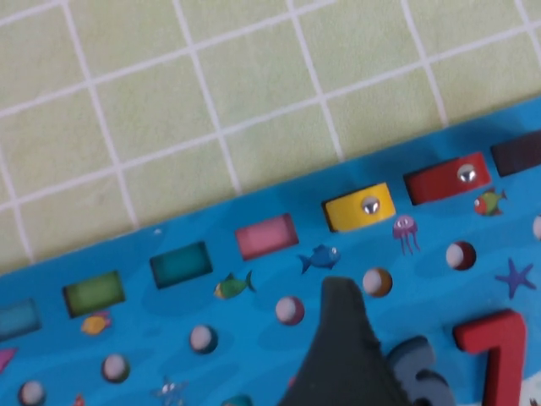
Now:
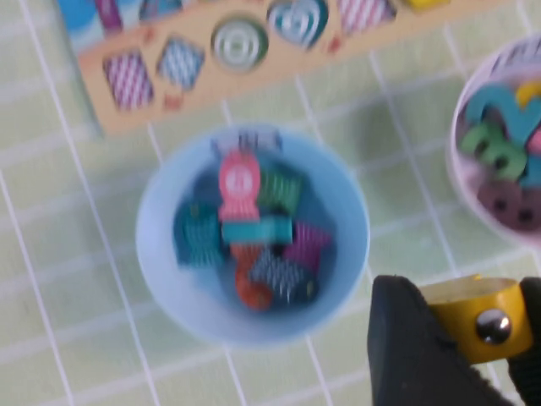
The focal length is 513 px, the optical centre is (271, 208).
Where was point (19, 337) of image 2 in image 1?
out of view
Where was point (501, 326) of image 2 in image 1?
moved
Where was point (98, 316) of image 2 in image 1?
out of view
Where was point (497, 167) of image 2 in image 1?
out of view
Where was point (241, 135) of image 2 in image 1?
out of view
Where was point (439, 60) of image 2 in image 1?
out of view
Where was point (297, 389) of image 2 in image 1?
out of view
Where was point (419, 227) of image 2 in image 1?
out of view
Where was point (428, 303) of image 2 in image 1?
on the gripper
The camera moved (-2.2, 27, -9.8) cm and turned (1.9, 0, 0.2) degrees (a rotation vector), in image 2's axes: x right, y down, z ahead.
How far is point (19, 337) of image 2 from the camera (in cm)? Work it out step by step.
Same point in image 1: out of view, so can't triangulate
Estimated depth: about 30.6 cm
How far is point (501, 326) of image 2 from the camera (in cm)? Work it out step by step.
Same point in image 1: it moved, so can't triangulate
Estimated depth: about 10.2 cm
